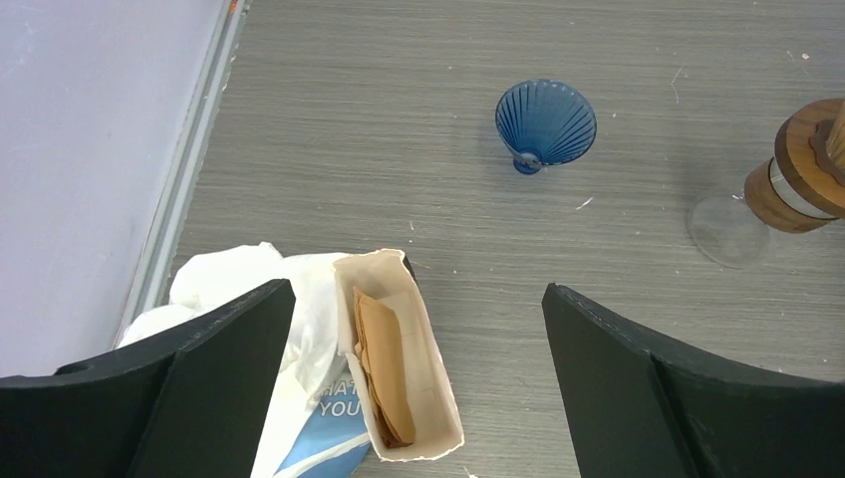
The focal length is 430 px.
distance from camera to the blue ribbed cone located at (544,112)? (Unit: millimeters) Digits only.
435
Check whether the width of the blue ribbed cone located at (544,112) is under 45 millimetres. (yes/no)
No.
